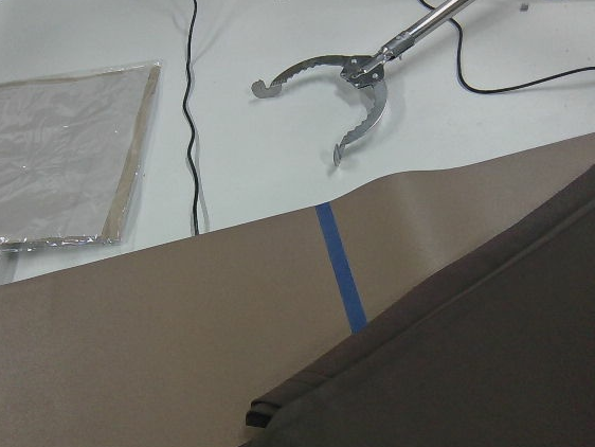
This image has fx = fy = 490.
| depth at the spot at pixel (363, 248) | 313 millimeters |
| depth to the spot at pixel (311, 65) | 571 millimeters |
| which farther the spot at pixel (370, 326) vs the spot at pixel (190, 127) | the spot at pixel (190, 127) |
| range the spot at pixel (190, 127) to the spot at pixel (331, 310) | 346 millimeters |
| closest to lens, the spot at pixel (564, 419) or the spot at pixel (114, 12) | the spot at pixel (564, 419) |
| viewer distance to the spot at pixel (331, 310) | 293 millimeters |
